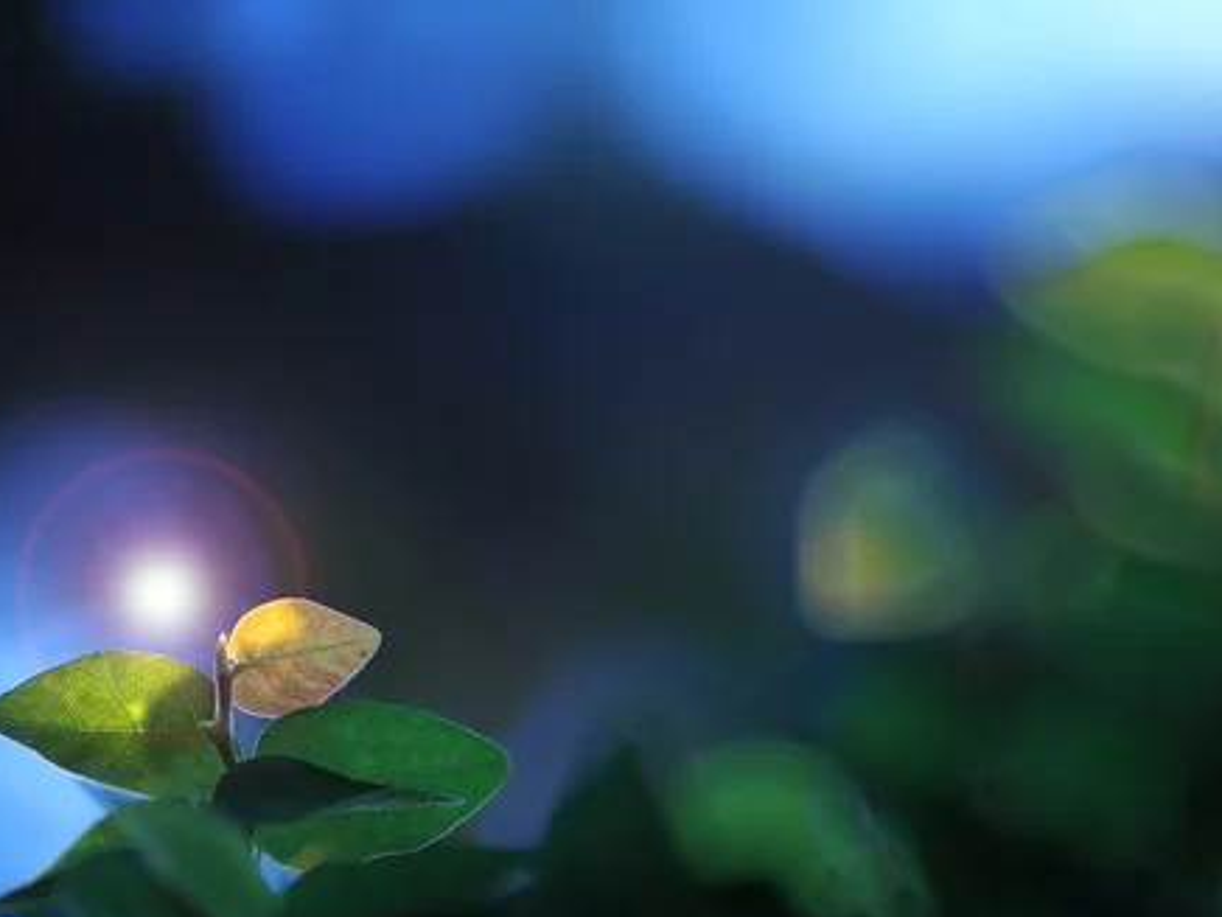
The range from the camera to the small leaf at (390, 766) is 330 mm.
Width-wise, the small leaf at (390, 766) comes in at 20 mm.
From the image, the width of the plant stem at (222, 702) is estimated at 2 mm.
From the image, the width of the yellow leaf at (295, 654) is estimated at 15 mm.
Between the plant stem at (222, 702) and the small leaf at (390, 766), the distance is 26 mm.
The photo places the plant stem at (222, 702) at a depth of 337 mm.
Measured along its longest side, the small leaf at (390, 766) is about 33 mm.
